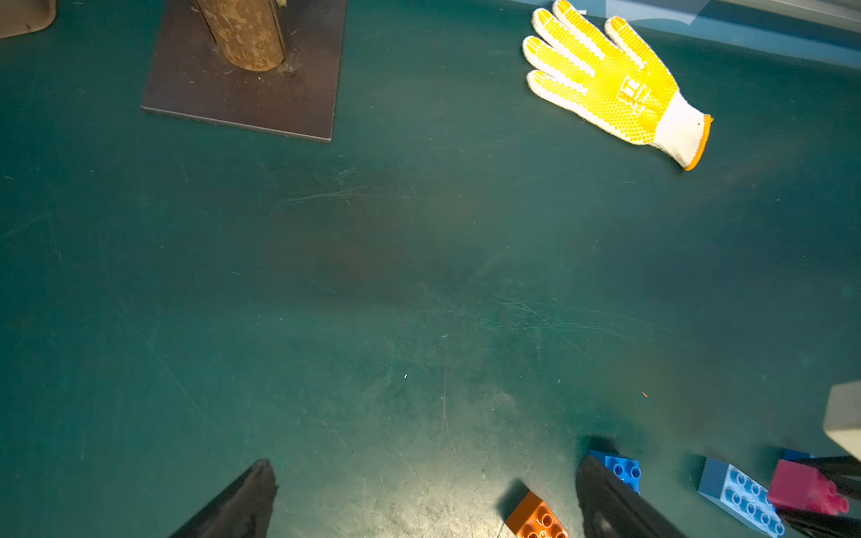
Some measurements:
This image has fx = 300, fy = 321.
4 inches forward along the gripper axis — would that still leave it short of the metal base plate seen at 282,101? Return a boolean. True
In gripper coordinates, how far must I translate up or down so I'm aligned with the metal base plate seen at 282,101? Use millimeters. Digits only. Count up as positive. 102
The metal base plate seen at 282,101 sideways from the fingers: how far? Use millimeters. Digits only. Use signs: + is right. -124
